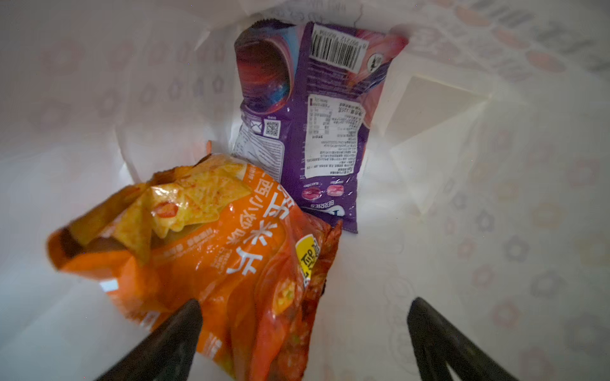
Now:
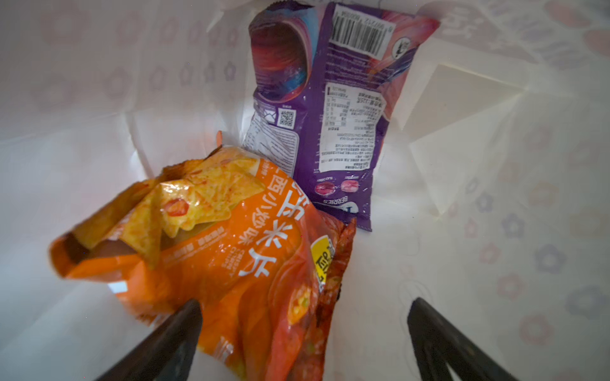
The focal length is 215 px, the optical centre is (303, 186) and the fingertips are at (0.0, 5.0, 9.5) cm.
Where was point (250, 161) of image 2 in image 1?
[237, 166]
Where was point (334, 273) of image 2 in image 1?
[319, 271]
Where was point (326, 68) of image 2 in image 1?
[308, 81]
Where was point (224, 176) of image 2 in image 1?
[212, 180]
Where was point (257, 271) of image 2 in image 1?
[244, 269]
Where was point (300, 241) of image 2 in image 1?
[284, 238]
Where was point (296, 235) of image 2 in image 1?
[281, 233]
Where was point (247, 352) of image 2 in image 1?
[235, 347]
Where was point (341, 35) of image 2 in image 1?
[319, 51]
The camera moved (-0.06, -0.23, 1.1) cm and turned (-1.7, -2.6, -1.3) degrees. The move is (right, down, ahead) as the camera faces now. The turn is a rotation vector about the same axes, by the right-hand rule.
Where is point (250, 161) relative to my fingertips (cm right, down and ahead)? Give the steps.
In image 1: (237, 166)
Lens distortion: small
Corrected for the turn = (237, 166) rotated by (1.7, 2.6, 1.3) degrees = (248, 158)
Parallax in y = 158 - 161 = -3 px, too small to triangulate
Estimated depth ≈ 15.1 cm
Right of the camera = (x - centre x) × depth / focal length = (250 - 303) × 15.1 / 215 = -3.7 cm
Down from the camera = (y - centre y) × depth / focal length = (161 - 186) × 15.1 / 215 = -1.8 cm
Offset = (right, down, depth) - fingertips = (-3.7, -1.8, 15.1) - (0.0, 5.0, 9.5) = (-3.7, -6.8, 5.6) cm
Would the fingertips close on that exact spot? no
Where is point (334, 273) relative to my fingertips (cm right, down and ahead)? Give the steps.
In image 1: (319, 271)
Lens distortion: small
Corrected for the turn = (319, 271) rotated by (1.7, 2.6, 1.3) degrees = (327, 264)
Parallax in y = 264 - 273 = -9 px, too small to triangulate
Estimated depth ≈ 15.2 cm
Right of the camera ≈ 2.2 cm
Down from the camera ≈ 5.8 cm
Offset = (right, down, depth) - fingertips = (2.2, 5.8, 15.2) - (0.0, 5.0, 9.5) = (2.2, 0.8, 5.7) cm
Would the fingertips close on that exact spot? no
